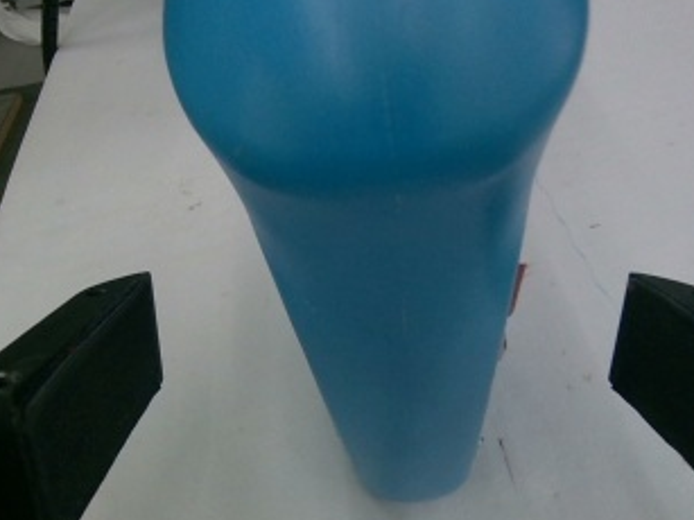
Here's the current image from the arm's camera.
[INFO] farther from lens, the spot at (638, 116) or the spot at (367, 351): The spot at (638, 116).
[INFO] true distance the bottle @ (392, 274) to the spot at (114, 229): 244 mm.
[INFO] depth reading for the spot at (331, 145): 48 mm.
